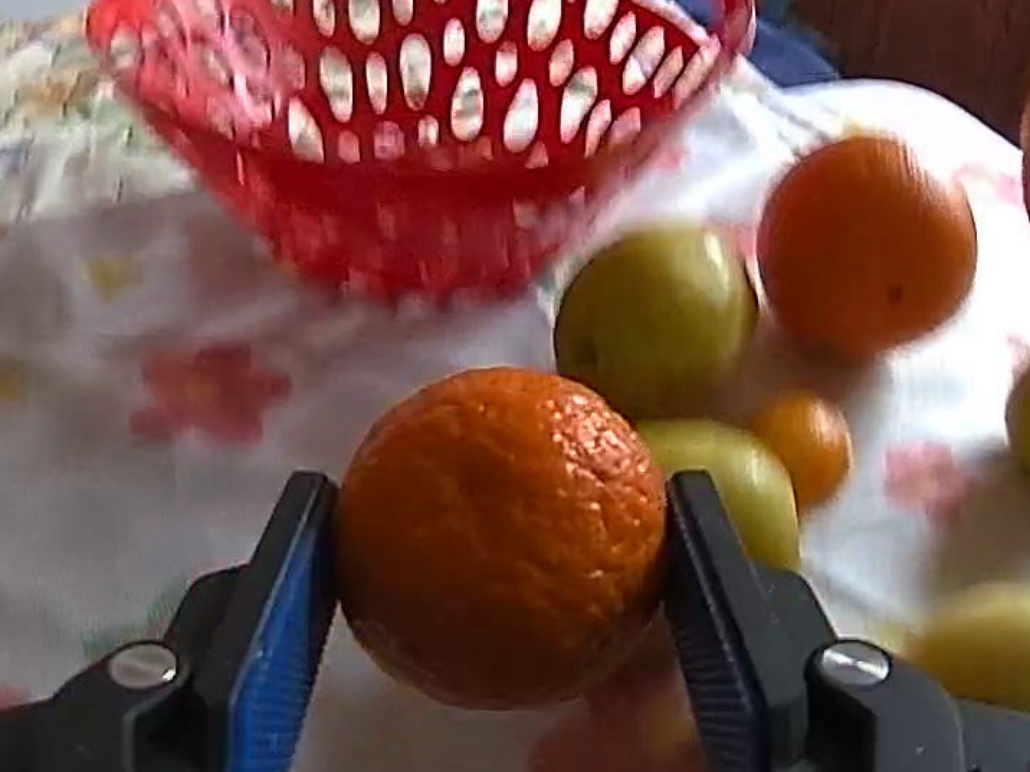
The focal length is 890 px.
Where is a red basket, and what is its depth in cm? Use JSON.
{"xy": [422, 121], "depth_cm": 41.9}
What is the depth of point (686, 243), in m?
0.26
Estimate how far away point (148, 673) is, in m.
0.07
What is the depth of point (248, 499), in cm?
24.6
